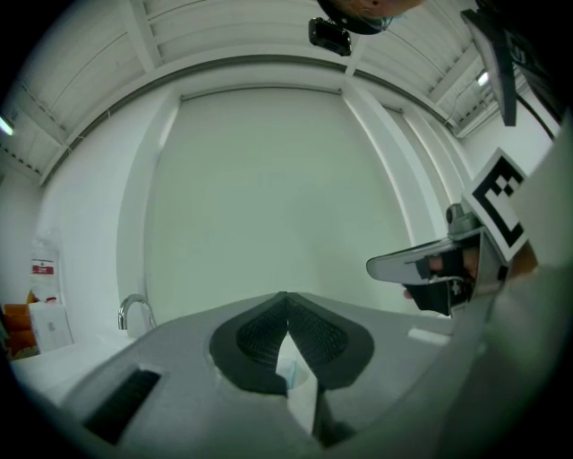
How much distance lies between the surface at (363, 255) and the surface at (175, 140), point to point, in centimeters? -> 137 centimeters.
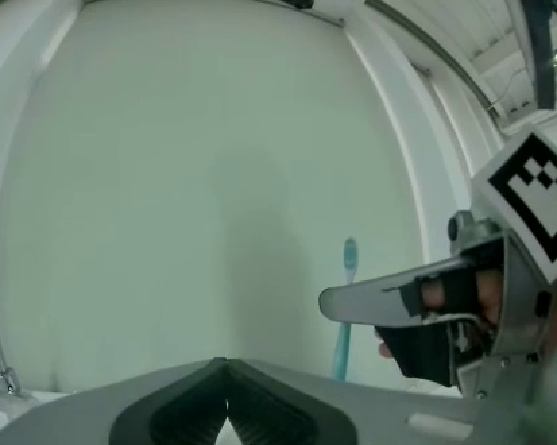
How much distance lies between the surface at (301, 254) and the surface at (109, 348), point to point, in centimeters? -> 56 centimeters.
